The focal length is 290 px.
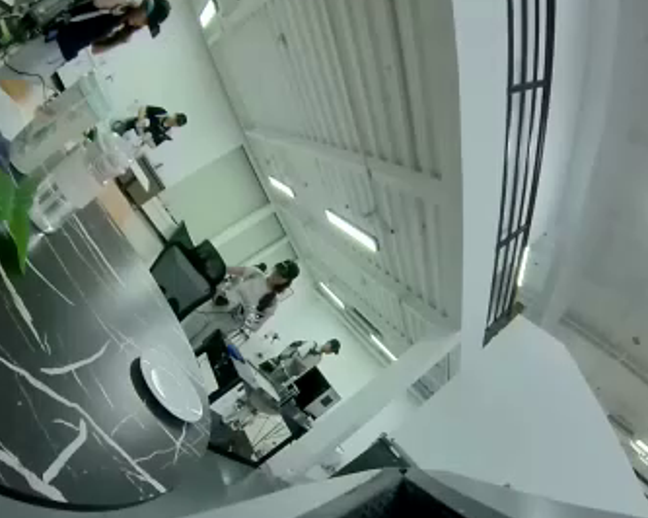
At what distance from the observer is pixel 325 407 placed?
123.67 inches

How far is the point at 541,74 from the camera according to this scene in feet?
5.695

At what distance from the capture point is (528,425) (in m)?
2.324

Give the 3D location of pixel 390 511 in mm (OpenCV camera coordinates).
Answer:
(18, 82, 72)

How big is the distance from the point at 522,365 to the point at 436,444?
1.474 metres

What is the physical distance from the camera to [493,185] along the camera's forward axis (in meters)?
1.950

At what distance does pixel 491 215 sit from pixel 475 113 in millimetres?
845

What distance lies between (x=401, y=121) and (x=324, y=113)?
3.543 ft

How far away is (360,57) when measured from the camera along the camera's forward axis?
2.201m

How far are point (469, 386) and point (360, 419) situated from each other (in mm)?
1423

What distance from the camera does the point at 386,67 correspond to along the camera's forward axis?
2.057 metres

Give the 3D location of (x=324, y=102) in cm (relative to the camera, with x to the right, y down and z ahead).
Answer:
(-5.0, -157.5, 295.1)

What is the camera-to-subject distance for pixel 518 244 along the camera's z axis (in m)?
2.675

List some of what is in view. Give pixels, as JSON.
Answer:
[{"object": "white plate", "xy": [172, 388]}]

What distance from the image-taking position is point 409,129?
223.9 centimetres
